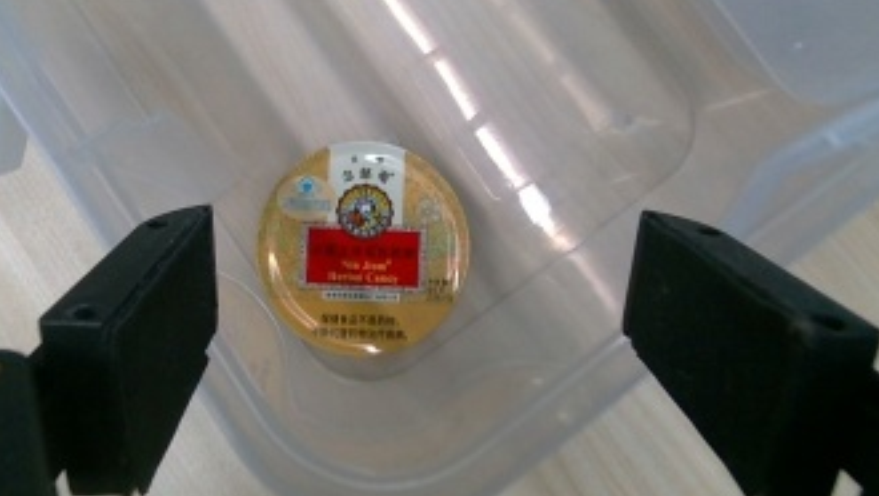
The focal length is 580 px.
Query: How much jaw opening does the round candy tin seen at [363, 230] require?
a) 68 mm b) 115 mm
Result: a
